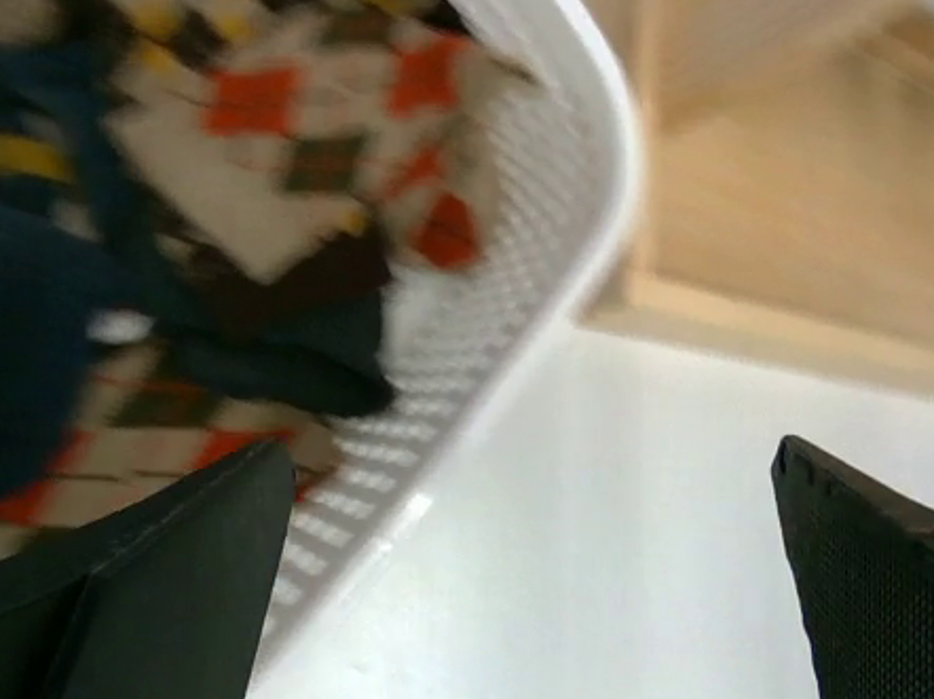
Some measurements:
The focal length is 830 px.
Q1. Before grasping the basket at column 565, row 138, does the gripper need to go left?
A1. no

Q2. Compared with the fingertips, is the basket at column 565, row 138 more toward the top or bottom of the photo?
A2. top

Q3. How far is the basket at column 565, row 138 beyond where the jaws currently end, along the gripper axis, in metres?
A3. 0.212 m

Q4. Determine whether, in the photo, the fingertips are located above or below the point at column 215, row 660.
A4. above

